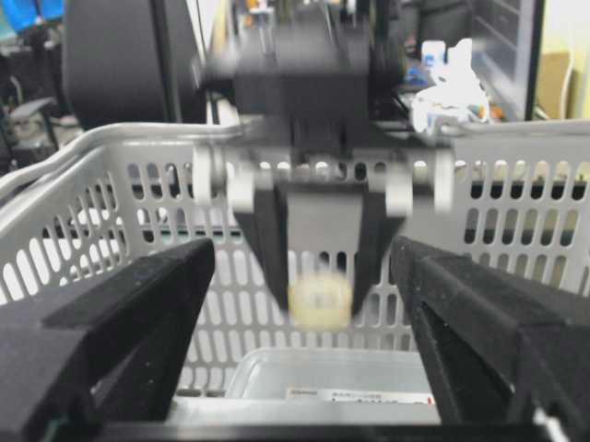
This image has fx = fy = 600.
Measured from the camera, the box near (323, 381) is 42.7 centimetres away.
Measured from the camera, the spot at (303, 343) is 43.8 centimetres away.
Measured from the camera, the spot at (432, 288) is 12.1 centimetres away.
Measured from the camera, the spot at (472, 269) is 11.8 centimetres away.
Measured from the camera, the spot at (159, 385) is 12.0 centimetres away.
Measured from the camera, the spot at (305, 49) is 25.9 centimetres away.
